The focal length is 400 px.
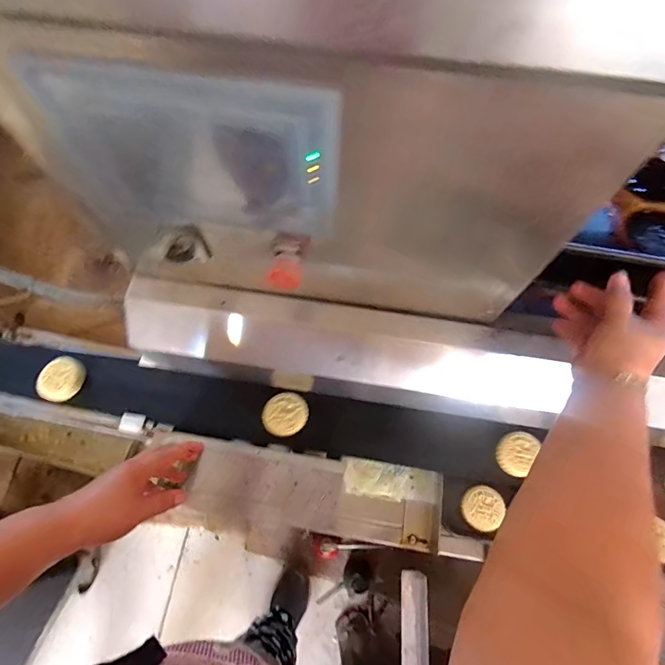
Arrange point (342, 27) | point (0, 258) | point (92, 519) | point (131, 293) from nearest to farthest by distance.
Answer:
point (92, 519)
point (131, 293)
point (342, 27)
point (0, 258)

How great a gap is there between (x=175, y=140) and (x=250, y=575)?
1.255 meters

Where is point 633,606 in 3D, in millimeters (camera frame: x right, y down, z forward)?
(199, 182, 264)

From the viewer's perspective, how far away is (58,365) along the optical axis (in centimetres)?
70.6

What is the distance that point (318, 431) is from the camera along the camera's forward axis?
83.2 cm

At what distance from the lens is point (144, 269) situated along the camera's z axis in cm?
53.3

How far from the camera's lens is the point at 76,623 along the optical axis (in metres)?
1.107

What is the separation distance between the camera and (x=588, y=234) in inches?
19.63

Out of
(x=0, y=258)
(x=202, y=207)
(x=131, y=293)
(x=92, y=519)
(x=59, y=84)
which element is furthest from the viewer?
(x=0, y=258)

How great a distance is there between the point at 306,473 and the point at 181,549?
2.499ft

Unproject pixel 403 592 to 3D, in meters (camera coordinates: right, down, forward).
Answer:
(0.119, 0.437, 0.668)

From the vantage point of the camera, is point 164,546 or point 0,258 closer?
point 164,546

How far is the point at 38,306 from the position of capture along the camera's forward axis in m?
1.484

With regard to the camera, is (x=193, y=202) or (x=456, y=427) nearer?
(x=193, y=202)

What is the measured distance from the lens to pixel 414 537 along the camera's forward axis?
70.6cm

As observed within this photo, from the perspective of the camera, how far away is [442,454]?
81.0 cm

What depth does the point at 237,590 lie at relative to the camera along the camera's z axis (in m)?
1.196

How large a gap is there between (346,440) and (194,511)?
0.713 metres

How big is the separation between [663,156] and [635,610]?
1.822 feet

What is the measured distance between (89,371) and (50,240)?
1146mm

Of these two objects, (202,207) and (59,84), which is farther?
(202,207)

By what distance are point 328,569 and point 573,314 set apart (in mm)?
1092

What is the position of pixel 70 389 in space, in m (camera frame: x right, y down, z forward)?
(-0.457, 0.100, 0.695)
